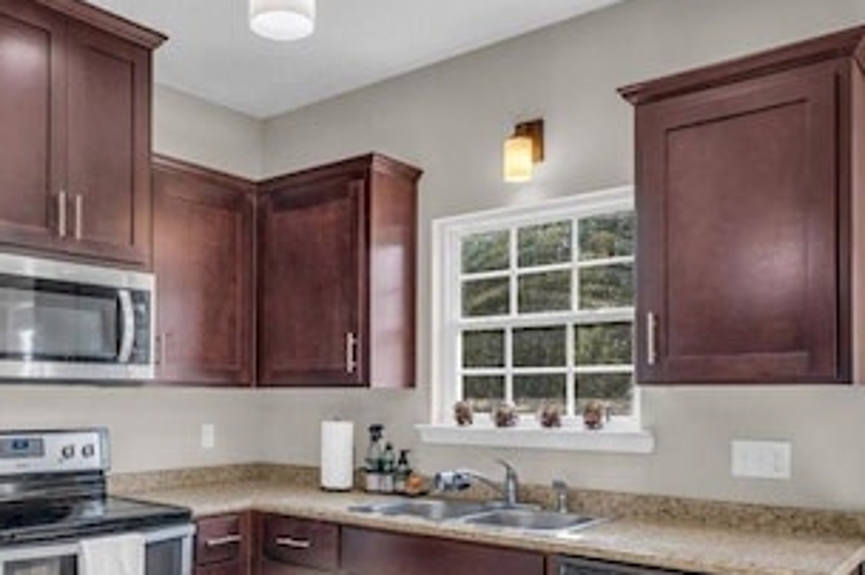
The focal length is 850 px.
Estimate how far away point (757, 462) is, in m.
2.728
